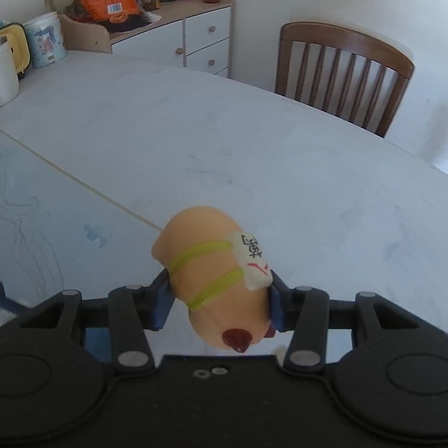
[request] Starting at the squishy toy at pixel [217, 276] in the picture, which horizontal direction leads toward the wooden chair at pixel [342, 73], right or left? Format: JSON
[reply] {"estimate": "right"}
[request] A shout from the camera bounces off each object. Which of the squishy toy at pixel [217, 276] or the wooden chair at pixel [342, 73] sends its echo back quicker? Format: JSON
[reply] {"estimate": "the squishy toy"}
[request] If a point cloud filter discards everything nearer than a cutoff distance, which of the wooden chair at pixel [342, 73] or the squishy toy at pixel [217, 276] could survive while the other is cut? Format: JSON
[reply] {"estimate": "the wooden chair"}
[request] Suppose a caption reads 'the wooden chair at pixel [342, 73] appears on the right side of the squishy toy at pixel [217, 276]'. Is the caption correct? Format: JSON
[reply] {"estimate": "yes"}
